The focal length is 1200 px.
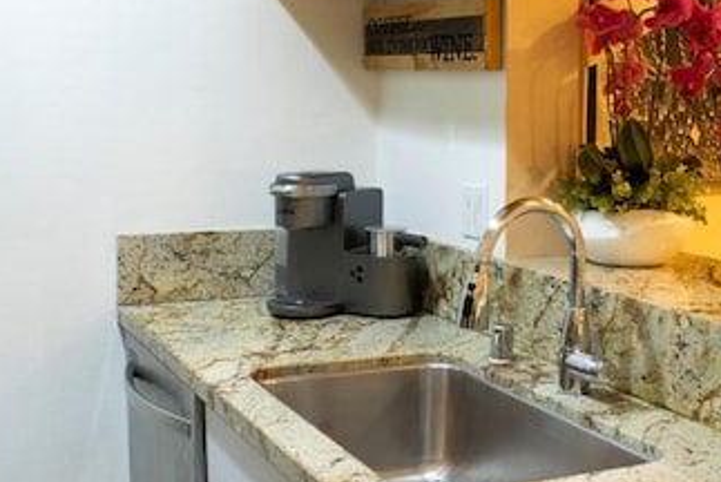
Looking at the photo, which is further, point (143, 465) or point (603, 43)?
point (143, 465)

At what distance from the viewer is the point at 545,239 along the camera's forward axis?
7.69 feet

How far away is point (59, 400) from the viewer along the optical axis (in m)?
2.78

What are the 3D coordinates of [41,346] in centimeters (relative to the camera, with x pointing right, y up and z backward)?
(-71, -24, -275)

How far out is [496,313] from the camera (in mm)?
2292

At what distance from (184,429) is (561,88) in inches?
38.7

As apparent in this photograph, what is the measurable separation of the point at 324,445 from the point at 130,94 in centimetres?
127

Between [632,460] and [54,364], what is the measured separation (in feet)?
4.99

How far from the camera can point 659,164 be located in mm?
2170

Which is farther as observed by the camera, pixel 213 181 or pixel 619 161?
pixel 213 181

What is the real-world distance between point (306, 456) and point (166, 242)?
1213 mm

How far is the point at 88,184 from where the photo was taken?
2.73m

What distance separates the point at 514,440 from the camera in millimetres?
2028

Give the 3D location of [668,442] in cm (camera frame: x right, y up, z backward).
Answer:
(44, -29, -167)

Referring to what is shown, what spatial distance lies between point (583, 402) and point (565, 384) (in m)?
0.06

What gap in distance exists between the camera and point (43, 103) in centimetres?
267

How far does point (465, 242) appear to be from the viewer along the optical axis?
252 centimetres

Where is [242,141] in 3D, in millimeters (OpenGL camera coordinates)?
(-276, 233, -2834)

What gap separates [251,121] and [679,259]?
1.08 metres

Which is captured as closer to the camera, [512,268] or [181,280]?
[512,268]

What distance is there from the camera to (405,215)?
2.80 metres
